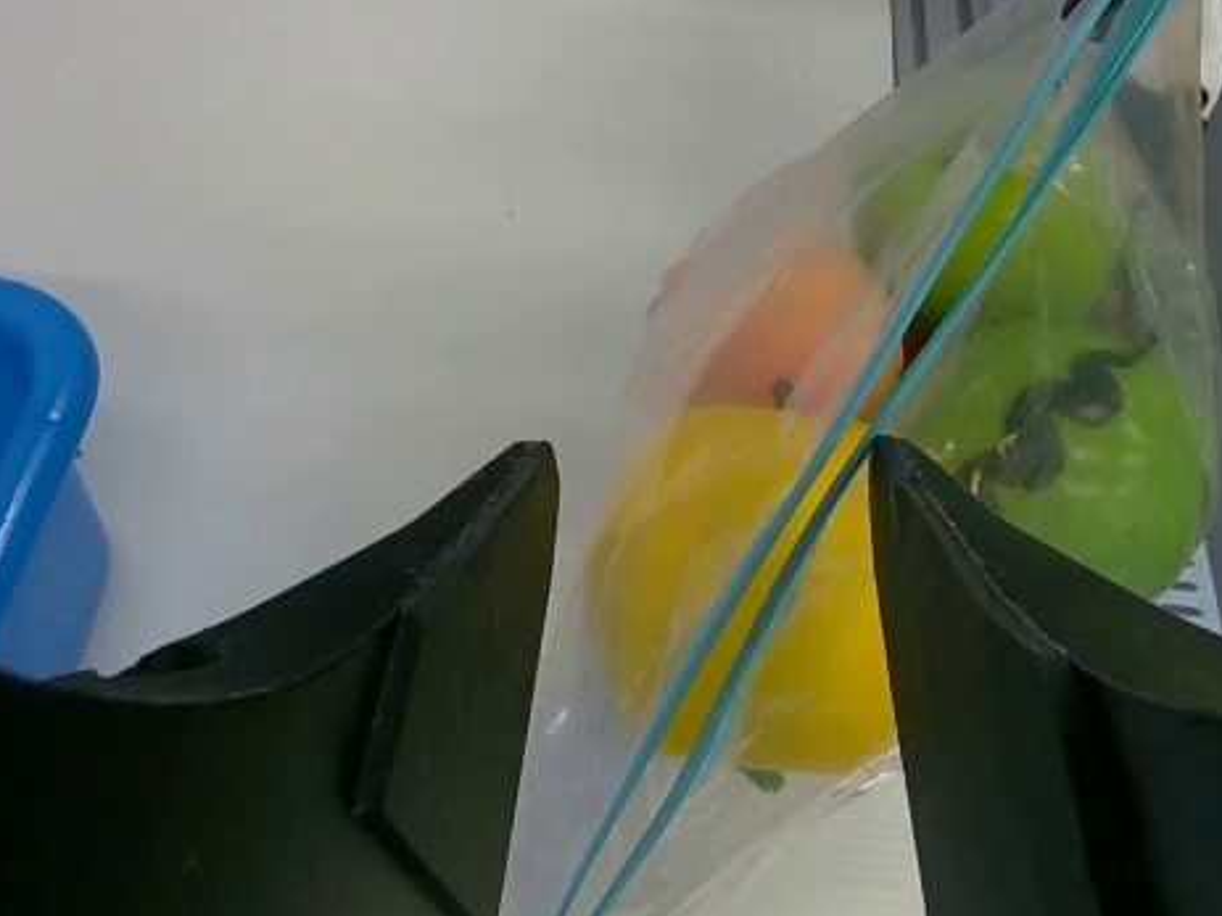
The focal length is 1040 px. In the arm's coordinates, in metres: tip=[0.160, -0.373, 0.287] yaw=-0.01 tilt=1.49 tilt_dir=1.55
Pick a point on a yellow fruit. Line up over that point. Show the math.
Yellow fruit: pixel (703, 489)
Where the gripper would land: (688, 591)
Error right in the image: about 0.002 m
Error up in the image: about 0.017 m
Image right, in the arm's axes = (cos(yaw), sin(yaw)) = (cos(-0.01), sin(-0.01)) = (1.000, -0.010)
Image up, in the arm's axes = (-sin(yaw), cos(yaw)) = (0.010, 1.000)
Move = error right * image right + error up * image up = 0.002 * (1.000, -0.010) + 0.017 * (0.010, 1.000) = (0.002, 0.017) m
New position = tip + move = (0.160, -0.373) + (0.002, 0.017) = (0.162, -0.356) m
Length of the move = sqrt(0.002^2 + 0.017^2) = 0.017 m
Lined up already (within 0.02 m)? 0.017 < 0.02, so yes
